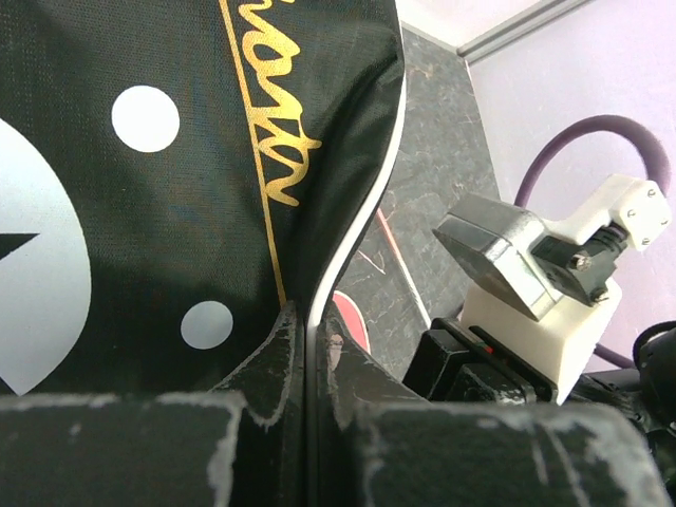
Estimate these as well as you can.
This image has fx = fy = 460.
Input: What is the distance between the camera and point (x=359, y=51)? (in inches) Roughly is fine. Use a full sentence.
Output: The z-distance from the camera to point (x=359, y=51) is 6 in.
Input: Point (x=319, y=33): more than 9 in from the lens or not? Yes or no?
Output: no
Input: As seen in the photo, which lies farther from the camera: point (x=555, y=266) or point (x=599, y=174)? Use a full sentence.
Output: For point (x=555, y=266) versus point (x=599, y=174), the deeper object is point (x=599, y=174).
